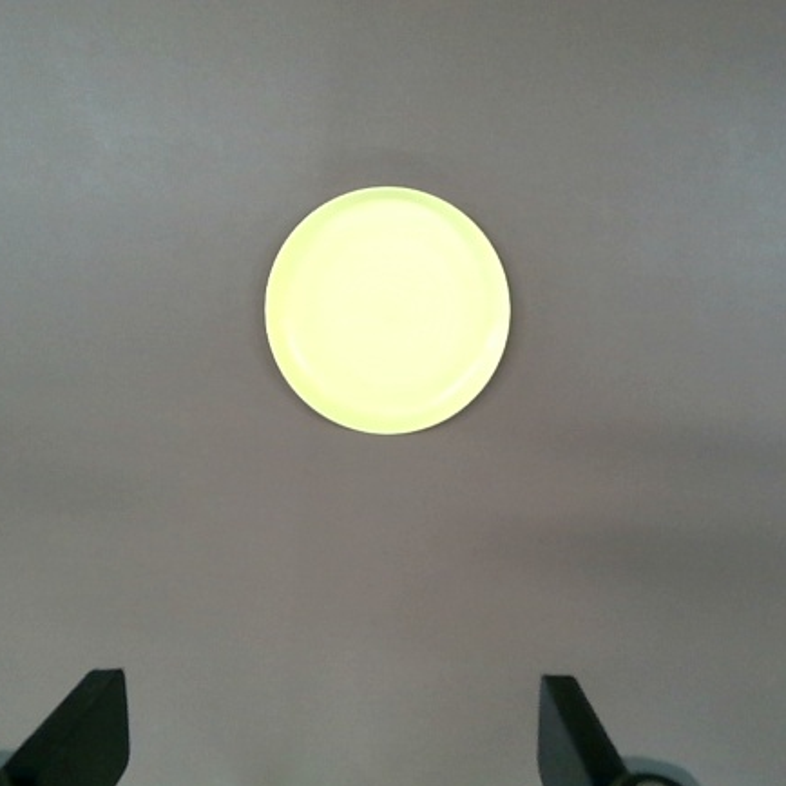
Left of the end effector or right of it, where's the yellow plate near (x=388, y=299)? Right
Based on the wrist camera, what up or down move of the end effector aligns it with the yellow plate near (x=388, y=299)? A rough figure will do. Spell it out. Up one hundred twenty-one millimetres
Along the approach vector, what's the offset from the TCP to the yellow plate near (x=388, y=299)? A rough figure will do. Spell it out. Three hundred ninety-six millimetres
